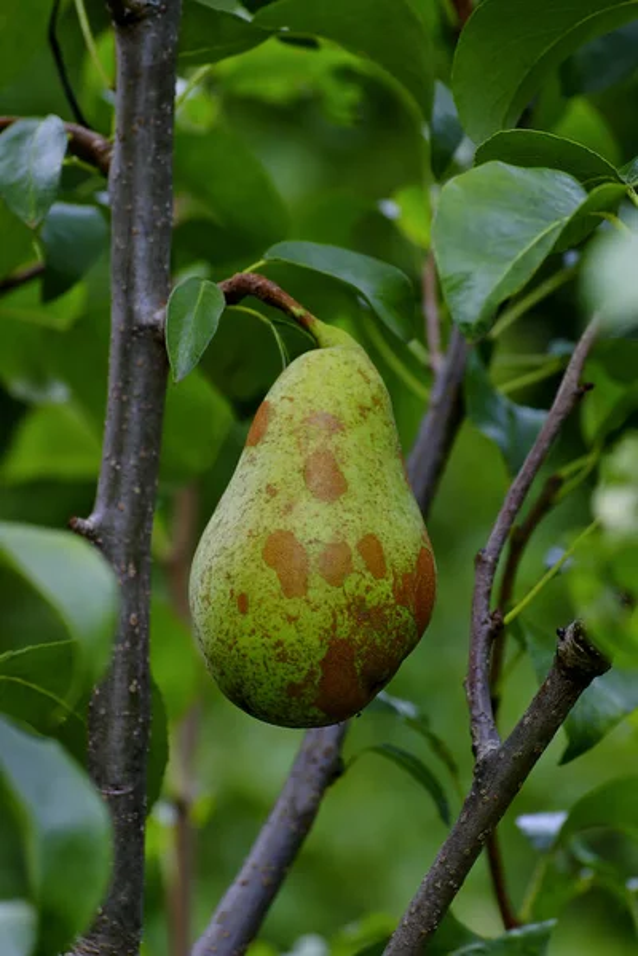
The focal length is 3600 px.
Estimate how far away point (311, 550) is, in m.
0.817
